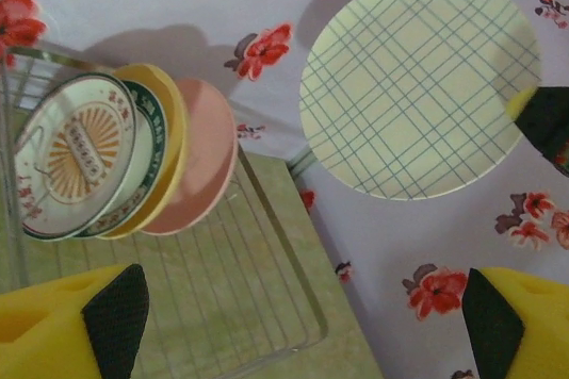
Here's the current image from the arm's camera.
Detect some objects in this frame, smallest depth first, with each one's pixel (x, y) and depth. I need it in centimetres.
1. white patterned plate: [74, 155]; 44.2 cm
2. green-rimmed plate: [152, 130]; 45.1 cm
3. yellow plate: [156, 80]; 46.4 cm
4. pink plate: [213, 152]; 50.5 cm

